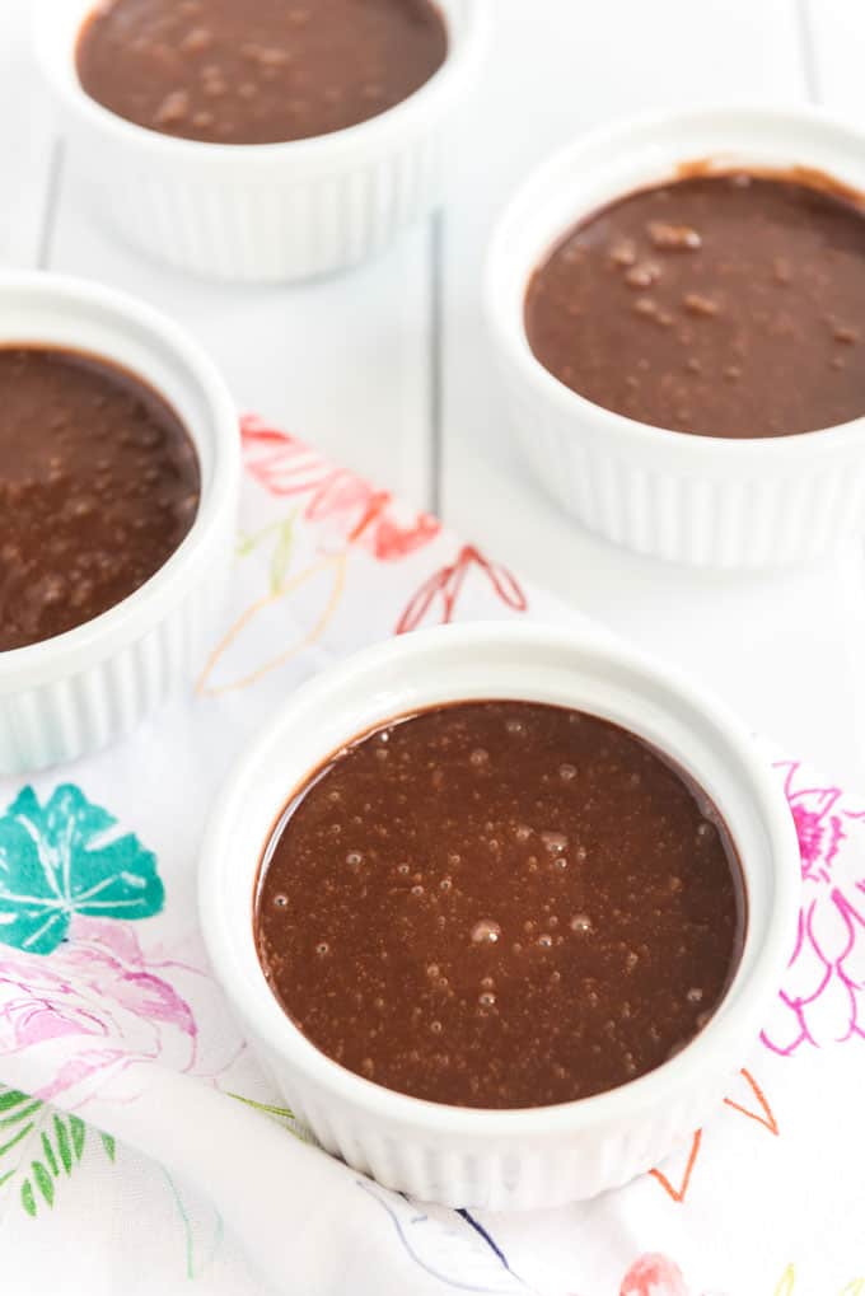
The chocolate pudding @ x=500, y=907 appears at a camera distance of 0.44 m.
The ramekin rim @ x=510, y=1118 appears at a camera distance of 0.41 m.
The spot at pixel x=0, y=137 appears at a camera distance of 0.63 m.
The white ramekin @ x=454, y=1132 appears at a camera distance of 0.41 m.
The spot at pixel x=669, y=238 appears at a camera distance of 0.55 m.
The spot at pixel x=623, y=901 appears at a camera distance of 0.44 m.
